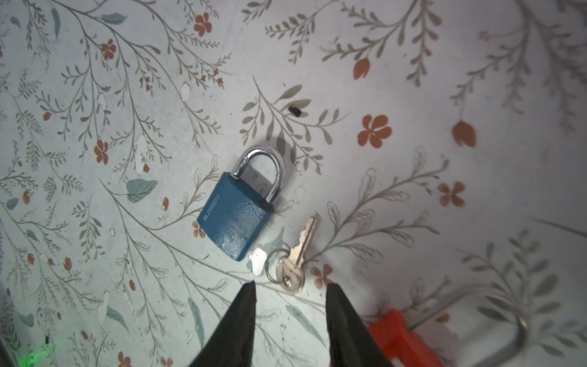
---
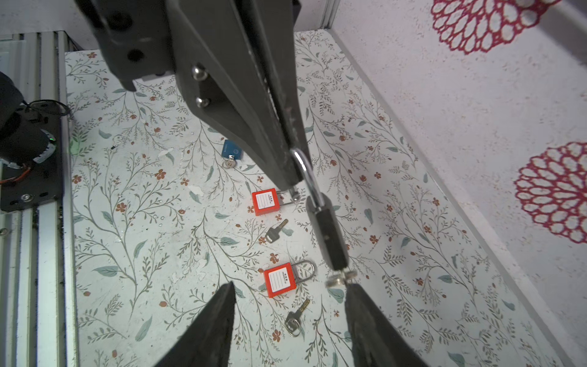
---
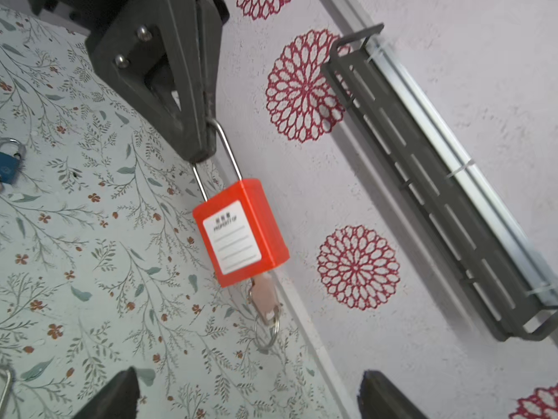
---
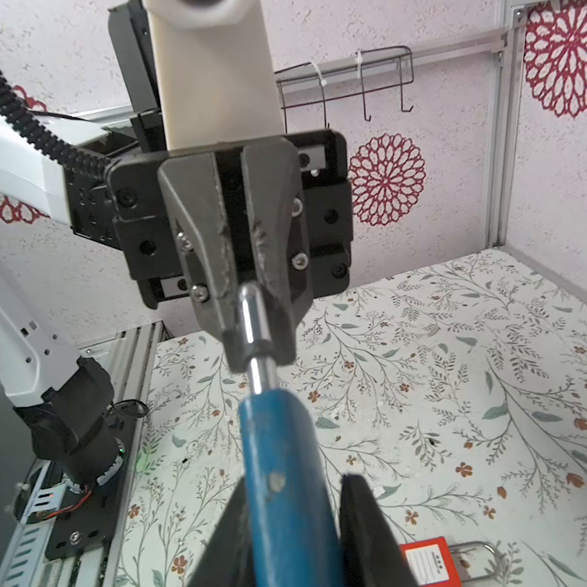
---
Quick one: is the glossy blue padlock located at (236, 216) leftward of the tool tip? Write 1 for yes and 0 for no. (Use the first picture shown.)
1

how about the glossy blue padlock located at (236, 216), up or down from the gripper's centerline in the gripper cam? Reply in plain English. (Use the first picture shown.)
Up from the camera's view.

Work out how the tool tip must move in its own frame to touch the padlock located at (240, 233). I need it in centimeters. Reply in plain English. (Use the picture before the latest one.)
The padlock located at (240, 233) is 0.4 centimetres left, 2.0 centimetres up and 6.4 centimetres forward.

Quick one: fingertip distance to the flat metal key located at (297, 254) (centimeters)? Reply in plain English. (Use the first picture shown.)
About 2.8 centimetres.

